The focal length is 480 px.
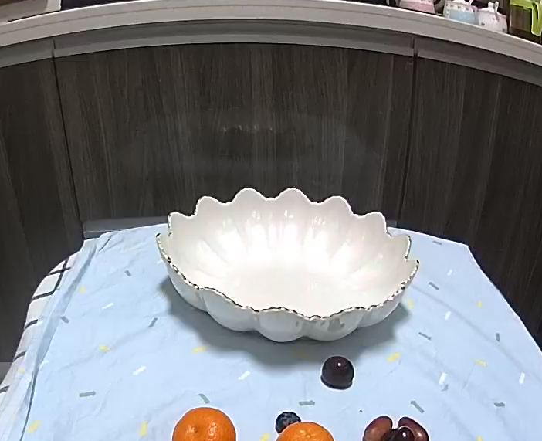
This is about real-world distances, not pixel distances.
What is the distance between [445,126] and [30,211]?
765 millimetres

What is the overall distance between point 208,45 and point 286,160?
232mm

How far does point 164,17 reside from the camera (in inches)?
26.64

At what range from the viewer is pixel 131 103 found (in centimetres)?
74.8

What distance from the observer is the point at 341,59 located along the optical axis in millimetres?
754

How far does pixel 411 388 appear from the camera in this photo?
410 millimetres

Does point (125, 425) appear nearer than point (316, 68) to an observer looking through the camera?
Yes

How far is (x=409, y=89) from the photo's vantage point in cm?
78.2

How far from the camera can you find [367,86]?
30.53 inches

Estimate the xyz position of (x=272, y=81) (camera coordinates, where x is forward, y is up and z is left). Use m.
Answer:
(0.759, 0.228, -0.011)

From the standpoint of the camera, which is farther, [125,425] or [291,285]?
[291,285]

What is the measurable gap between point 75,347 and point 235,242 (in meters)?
0.251

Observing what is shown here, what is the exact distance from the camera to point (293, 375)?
41.6 centimetres

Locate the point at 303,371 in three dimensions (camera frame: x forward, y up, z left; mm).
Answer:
(422, -136, -33)

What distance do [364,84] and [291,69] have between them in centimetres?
12.2

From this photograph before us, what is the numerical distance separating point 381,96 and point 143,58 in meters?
0.386

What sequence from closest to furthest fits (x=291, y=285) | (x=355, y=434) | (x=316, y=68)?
1. (x=355, y=434)
2. (x=291, y=285)
3. (x=316, y=68)

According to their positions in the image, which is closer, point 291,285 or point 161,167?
point 291,285

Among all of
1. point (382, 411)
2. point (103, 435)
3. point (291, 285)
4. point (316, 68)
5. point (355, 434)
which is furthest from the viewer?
point (316, 68)

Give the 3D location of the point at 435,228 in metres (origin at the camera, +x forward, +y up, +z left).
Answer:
(0.892, 0.001, -0.320)

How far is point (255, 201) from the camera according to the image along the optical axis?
63.5cm

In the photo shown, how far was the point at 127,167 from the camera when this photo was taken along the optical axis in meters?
0.790

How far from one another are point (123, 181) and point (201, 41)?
279mm
